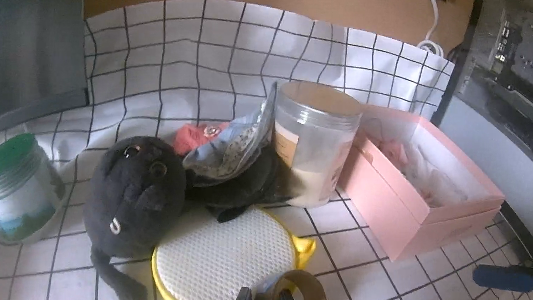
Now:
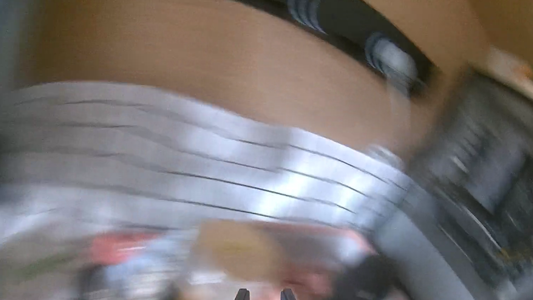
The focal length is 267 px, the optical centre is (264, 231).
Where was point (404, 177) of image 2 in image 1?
[455, 68]
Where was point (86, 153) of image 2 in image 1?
[154, 63]
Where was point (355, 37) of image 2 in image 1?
out of view
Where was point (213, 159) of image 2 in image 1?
[278, 56]
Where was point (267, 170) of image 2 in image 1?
[330, 65]
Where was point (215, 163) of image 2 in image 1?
[281, 59]
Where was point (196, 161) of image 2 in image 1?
[263, 59]
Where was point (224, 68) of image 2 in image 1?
out of view
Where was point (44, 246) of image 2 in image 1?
hidden
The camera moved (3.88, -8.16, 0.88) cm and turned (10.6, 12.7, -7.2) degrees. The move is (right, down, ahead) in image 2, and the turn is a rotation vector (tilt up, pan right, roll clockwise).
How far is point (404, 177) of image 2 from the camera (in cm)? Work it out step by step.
Same point in image 1: (455, 68)
Lens distortion: too large to triangulate
Depth ≈ 39.9 cm
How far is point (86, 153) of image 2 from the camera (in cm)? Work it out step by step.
Same point in image 1: (154, 63)
Lens distortion: too large to triangulate
Depth ≈ 23.9 cm
